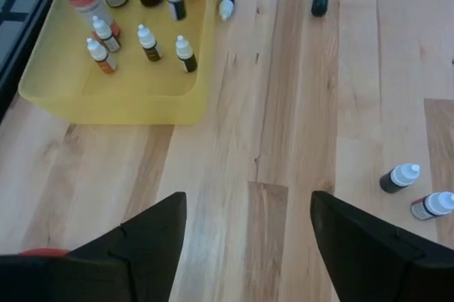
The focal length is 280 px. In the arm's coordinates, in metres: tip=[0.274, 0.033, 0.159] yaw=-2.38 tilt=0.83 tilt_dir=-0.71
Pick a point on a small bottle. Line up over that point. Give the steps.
Small bottle: at (436, 205)
Going straight down, the gripper lands at: (257, 258)
Offset right in the image ≈ 0.145 m
Offset up in the image ≈ 0.032 m
Image right, in the arm's axes = (cos(yaw), sin(yaw)) = (cos(-2.38), sin(-2.38)) = (-0.724, -0.690)
Image up, in the arm's axes = (-sin(yaw), cos(yaw)) = (0.690, -0.724)
Move = offset right × image right + offset up × image up = 0.145 × (-0.724, -0.690) + 0.032 × (0.690, -0.724) = (-0.083, -0.123) m
New position = tip + move = (0.274, 0.033) + (-0.083, -0.123) = (0.191, -0.090) m
Length of the move = √((-0.083)² + (-0.123)²) = 0.148 m
Already lined up (within 0.02 m)? 0.148 ≥ 0.02, so no
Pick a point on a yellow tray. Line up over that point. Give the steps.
Yellow tray: at (157, 102)
Going straight down, the gripper lands at: (257, 258)
Offset right in the image ≈ -0.086 m
Offset up in the image ≈ 0.137 m
Image right, in the arm's axes = (cos(yaw), sin(yaw)) = (cos(-2.38), sin(-2.38)) = (-0.724, -0.690)
Image up, in the arm's axes = (-sin(yaw), cos(yaw)) = (0.690, -0.724)
Move = offset right × image right + offset up × image up = -0.086 × (-0.724, -0.690) + 0.137 × (0.690, -0.724) = (0.157, -0.040) m
New position = tip + move = (0.274, 0.033) + (0.157, -0.040) = (0.431, -0.007) m
Length of the move = √(0.157² + (-0.040)²) = 0.162 m
Already lined up (within 0.02 m)? 0.162 ≥ 0.02, so no
